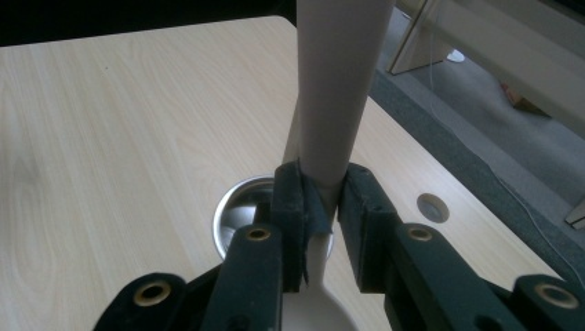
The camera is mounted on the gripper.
### How much distance lies between the spoon near <338, 88> and pixel <429, 262>, point to point?
Approx. 0.042 metres

### Assess if pixel <457, 116> is at a larger distance from the camera than the spoon near <338, 88>. (yes/no)
Yes

### Find the distance between pixel <185, 163> and pixel <280, 174>.
Approx. 0.330 metres

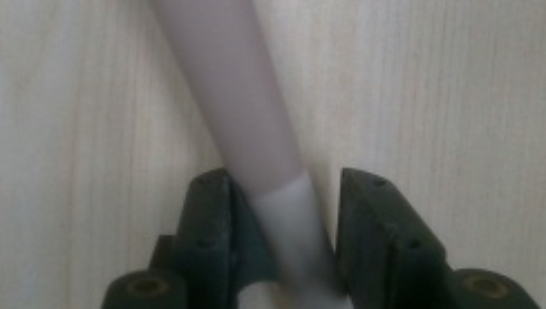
### How much distance lies between pixel <437, 200> and pixel <171, 182>, point to point?
Approx. 0.068 metres

### Assess if pixel <171, 182> is at a larger distance from the camera than pixel <415, 229>. (yes/no)
Yes

### Find the distance between pixel <27, 287> and pixel <386, 52>.
Approx. 0.101 metres

